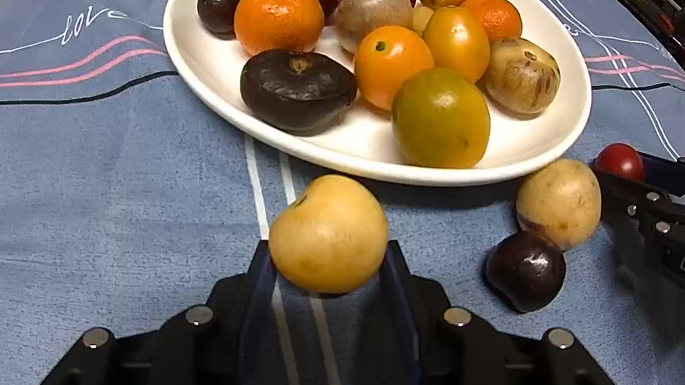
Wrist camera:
how far between the red fruit at pixel (619,162) and the round yellow fruit at pixel (328,233)

about 162mm

Find the true width of the round yellow fruit at pixel (328,233).

about 37mm

ok so the round yellow fruit at pixel (328,233) and the red fruit at pixel (619,162), which one is further away from the camera in this shot

the red fruit

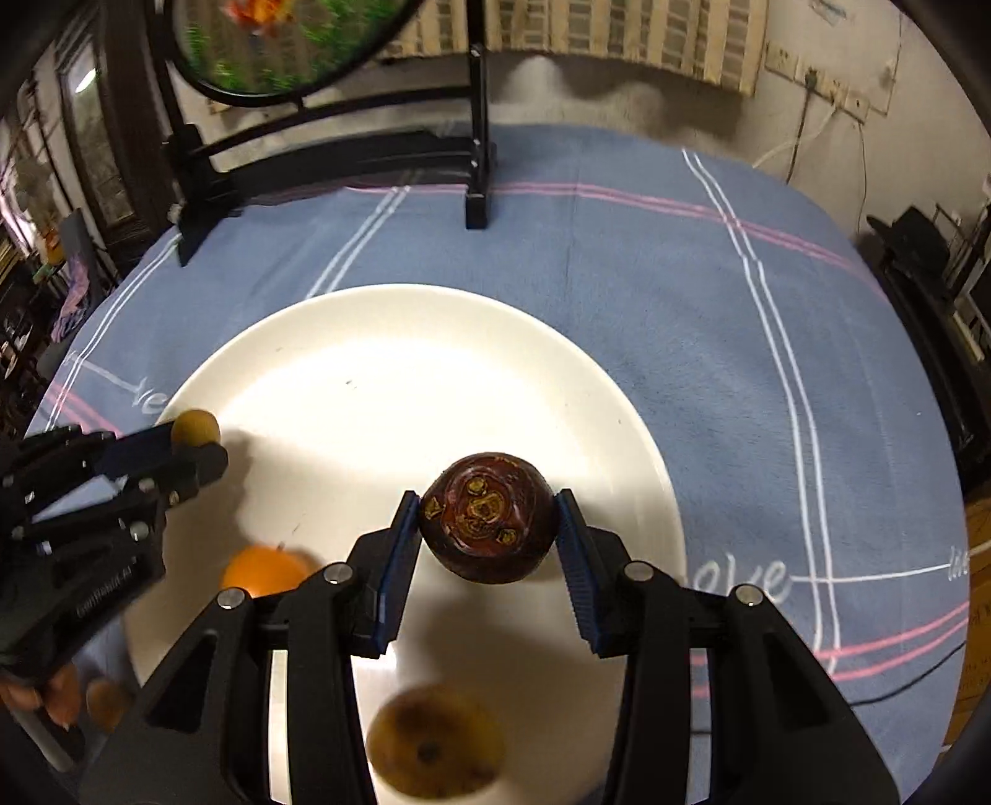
how far between the dark purple fruit at pixel (488,517) and the white plate at pixel (403,353)

about 108mm

Find the true width of the dark purple fruit.

about 40mm

ok so the dark purple fruit and the white plate, which one is further away from the camera in this shot

the white plate

